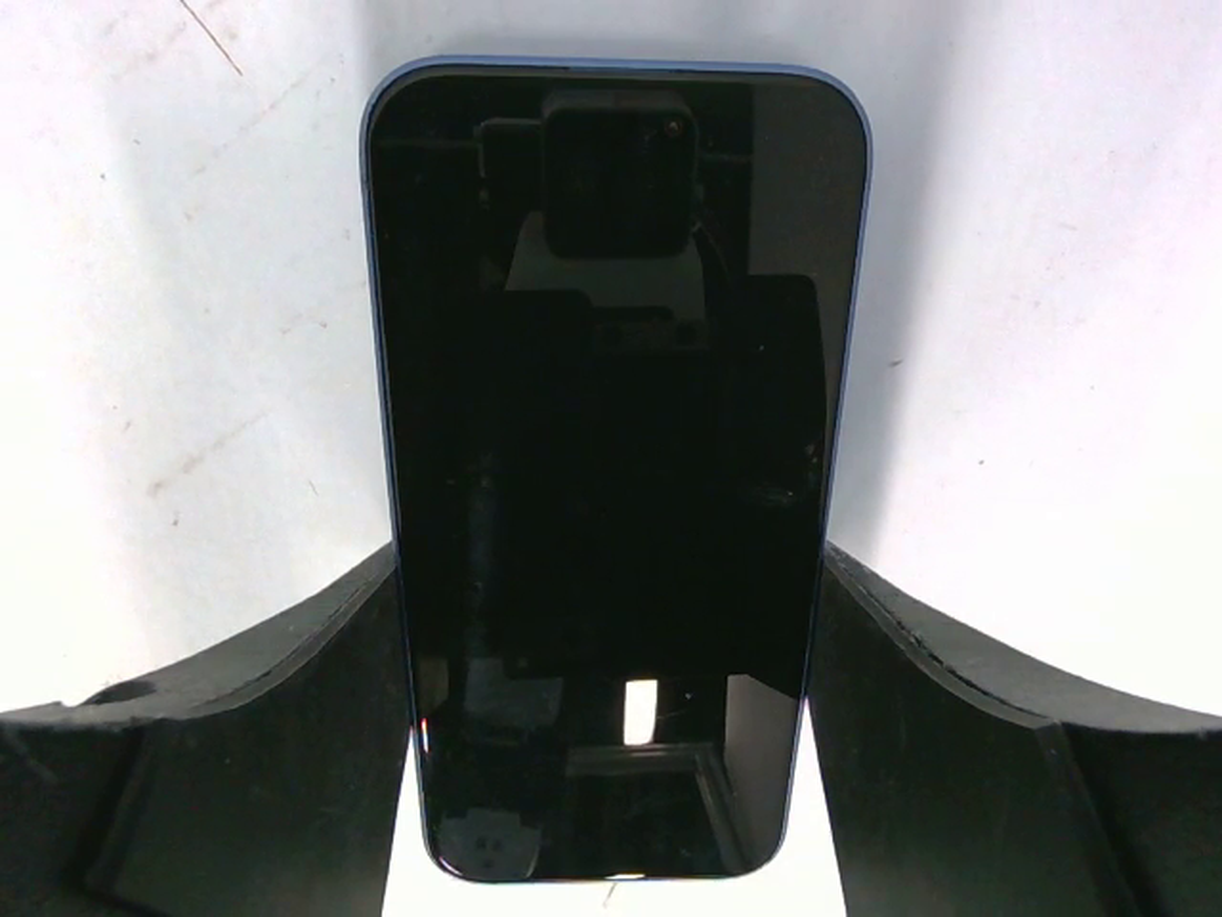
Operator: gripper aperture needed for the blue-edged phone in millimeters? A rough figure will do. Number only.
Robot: 69
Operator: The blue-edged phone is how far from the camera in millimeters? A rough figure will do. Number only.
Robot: 114
